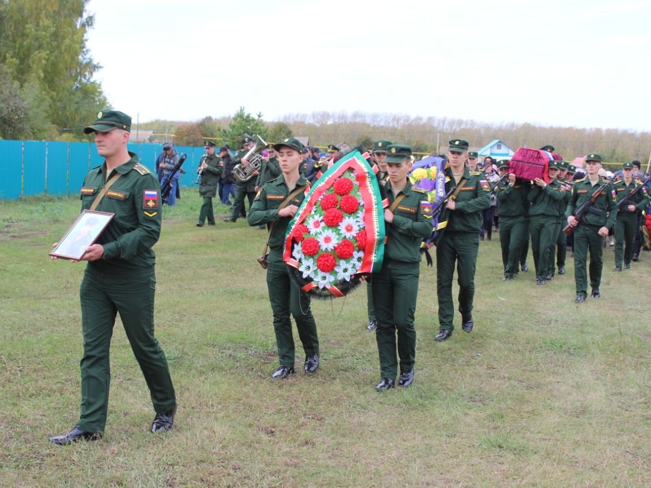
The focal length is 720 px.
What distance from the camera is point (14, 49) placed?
141 feet

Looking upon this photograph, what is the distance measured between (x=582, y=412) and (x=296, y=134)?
6135 centimetres

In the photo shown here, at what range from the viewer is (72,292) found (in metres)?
9.73

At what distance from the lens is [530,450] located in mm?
5035

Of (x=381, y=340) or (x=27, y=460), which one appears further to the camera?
(x=381, y=340)

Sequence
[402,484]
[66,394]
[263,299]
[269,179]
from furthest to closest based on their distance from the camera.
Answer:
[269,179]
[263,299]
[66,394]
[402,484]

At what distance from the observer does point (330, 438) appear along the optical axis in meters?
5.12

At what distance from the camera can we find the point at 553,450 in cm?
505

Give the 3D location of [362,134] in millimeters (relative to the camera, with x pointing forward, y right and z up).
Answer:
(60327, 3131, 9136)

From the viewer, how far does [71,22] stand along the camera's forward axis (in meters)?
45.7

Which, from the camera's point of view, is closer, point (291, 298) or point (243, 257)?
point (291, 298)

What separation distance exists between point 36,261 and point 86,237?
8.37 m

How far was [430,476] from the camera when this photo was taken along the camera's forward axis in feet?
15.0

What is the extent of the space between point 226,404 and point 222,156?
15.8 meters

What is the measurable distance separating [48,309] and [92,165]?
789 inches

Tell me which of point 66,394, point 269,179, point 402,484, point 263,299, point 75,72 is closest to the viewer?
point 402,484

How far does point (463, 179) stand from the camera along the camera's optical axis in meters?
8.56

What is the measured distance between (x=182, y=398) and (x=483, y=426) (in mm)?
2361

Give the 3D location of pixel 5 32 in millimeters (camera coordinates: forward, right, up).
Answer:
(42978, -19282, 12777)

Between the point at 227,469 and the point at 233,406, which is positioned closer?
the point at 227,469

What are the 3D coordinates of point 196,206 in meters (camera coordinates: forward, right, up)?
(23.38, -4.21, 1.23)

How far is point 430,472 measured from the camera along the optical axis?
461 cm

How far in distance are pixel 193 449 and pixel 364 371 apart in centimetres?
247
